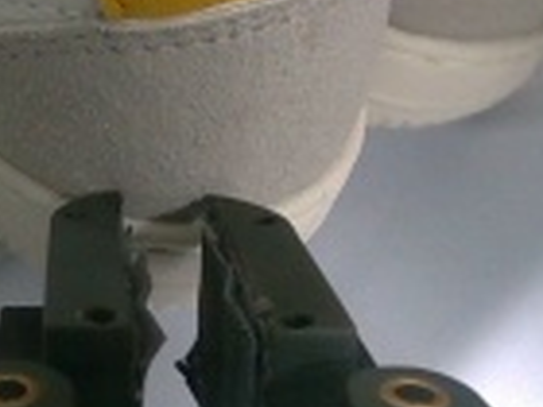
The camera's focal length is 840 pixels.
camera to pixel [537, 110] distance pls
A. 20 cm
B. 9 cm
A
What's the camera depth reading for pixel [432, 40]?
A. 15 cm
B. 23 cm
A
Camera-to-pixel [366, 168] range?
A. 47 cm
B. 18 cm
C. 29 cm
B
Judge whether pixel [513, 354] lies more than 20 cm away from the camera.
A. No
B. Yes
A
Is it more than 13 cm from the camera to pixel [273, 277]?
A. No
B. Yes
A
